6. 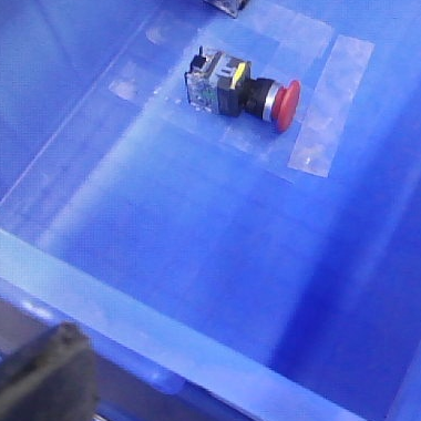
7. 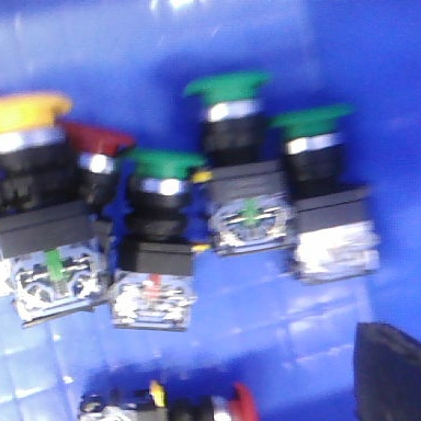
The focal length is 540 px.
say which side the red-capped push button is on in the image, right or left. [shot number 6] right
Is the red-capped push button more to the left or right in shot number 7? left
